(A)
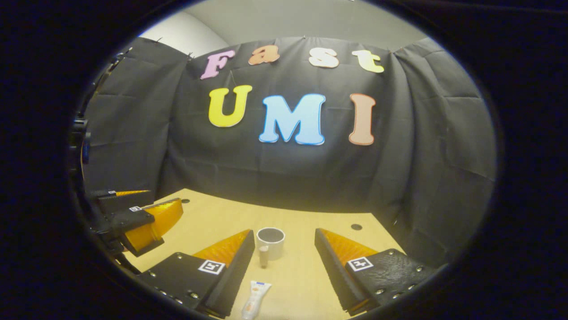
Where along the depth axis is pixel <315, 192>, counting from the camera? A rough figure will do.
74 cm.
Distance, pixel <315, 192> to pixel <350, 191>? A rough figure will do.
20 cm.
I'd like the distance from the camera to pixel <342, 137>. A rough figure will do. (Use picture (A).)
69 cm.
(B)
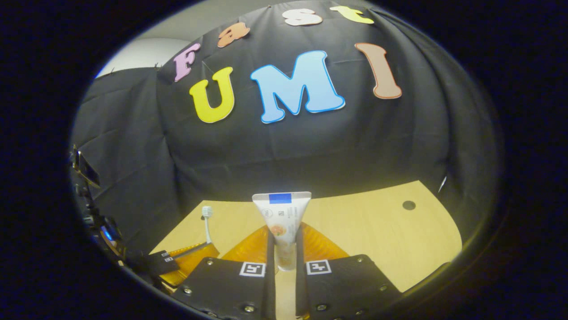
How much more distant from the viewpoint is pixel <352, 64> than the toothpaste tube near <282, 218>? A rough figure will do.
28 cm.
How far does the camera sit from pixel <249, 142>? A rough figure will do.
66 cm.
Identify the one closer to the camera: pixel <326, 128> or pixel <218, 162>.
Pixel <326, 128>.
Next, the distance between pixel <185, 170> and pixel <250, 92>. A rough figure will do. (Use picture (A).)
76 cm.
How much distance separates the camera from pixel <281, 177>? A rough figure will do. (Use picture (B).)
68 cm.
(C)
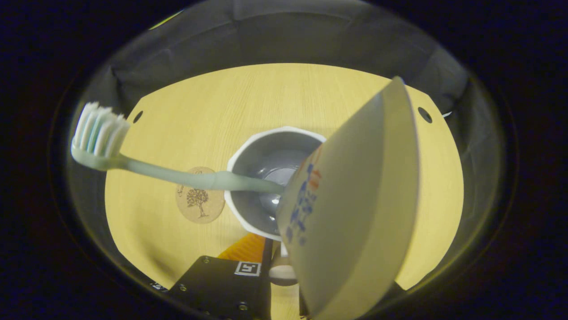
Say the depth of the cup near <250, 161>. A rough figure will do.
11 cm.
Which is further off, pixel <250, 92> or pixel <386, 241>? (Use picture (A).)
Pixel <250, 92>.
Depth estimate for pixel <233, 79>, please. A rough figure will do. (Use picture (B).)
59 cm.
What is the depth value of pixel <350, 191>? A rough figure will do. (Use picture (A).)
71 cm.
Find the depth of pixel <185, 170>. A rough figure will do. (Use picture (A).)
86 cm.
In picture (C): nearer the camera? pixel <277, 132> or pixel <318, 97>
Pixel <277, 132>.
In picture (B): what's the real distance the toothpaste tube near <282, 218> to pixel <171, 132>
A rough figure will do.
98 cm.
